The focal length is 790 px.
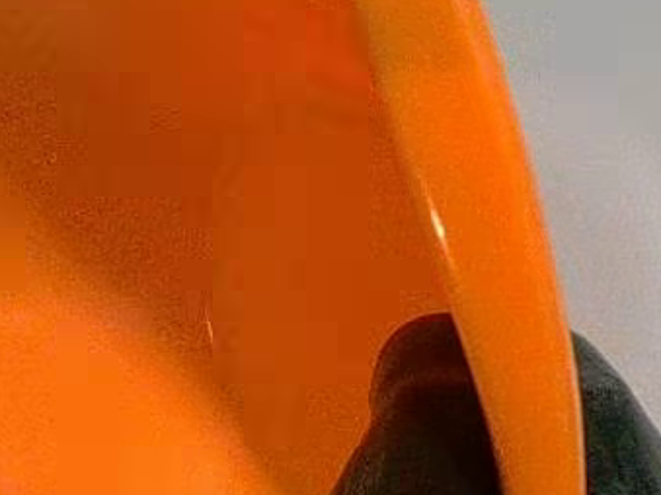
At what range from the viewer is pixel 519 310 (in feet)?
0.181

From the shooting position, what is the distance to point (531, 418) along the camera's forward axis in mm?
55

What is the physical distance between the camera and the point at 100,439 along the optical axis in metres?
0.192

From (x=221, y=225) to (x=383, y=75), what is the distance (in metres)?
0.120

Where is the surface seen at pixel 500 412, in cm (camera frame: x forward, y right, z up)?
(5.6, 1.2, -1.2)

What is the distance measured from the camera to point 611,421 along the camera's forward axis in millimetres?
63

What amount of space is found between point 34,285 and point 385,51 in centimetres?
16.1

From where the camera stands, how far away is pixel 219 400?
0.181 meters

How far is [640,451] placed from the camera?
61 mm

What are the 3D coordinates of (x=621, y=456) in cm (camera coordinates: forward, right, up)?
(6.0, 2.3, -1.7)

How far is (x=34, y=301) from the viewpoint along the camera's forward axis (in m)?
0.200

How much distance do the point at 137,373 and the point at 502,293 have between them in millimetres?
149

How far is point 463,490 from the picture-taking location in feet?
0.196

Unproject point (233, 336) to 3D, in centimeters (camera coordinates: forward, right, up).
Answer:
(17.7, -2.1, -2.0)

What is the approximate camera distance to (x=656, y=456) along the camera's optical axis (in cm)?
6.1
